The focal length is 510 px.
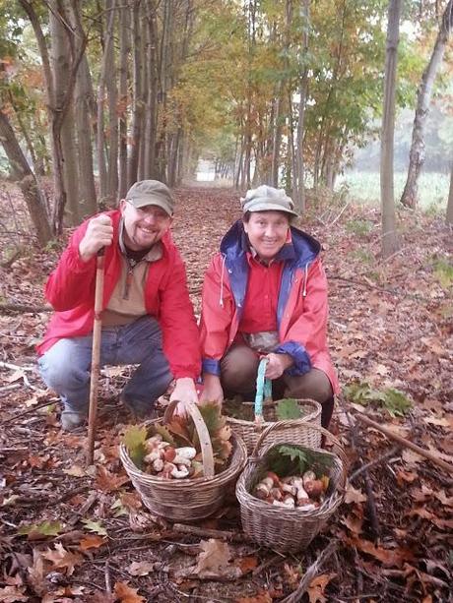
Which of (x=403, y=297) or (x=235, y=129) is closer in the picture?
(x=403, y=297)

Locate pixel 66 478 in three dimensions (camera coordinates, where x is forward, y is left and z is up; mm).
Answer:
(3129, 978, -1084)

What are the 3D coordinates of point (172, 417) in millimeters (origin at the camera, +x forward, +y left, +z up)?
(3014, 316, -684)

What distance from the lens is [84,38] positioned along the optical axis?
7168 millimetres

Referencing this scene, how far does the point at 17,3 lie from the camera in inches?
303

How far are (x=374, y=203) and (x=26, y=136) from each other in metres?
10.2

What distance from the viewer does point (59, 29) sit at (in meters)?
8.22

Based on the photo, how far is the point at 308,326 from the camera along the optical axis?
3.38m

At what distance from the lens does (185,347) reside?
132 inches

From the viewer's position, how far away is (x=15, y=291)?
6.53 metres

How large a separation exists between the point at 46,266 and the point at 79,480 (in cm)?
525

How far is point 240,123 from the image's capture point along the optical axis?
2420 cm

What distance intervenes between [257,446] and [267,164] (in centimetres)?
2066

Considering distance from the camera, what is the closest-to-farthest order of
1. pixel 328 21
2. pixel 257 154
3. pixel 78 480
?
1. pixel 78 480
2. pixel 328 21
3. pixel 257 154

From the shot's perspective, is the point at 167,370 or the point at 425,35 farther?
the point at 425,35

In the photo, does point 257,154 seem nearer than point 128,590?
No

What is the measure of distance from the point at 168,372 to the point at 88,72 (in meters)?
11.3

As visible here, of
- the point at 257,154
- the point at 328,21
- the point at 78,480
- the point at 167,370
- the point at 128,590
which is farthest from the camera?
the point at 257,154

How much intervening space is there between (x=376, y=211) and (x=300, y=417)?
37.6 feet

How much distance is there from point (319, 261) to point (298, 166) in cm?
969

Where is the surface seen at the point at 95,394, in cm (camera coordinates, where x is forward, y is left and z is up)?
(312, 80, -57)

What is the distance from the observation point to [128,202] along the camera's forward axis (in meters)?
3.26

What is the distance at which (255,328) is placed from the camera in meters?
3.65
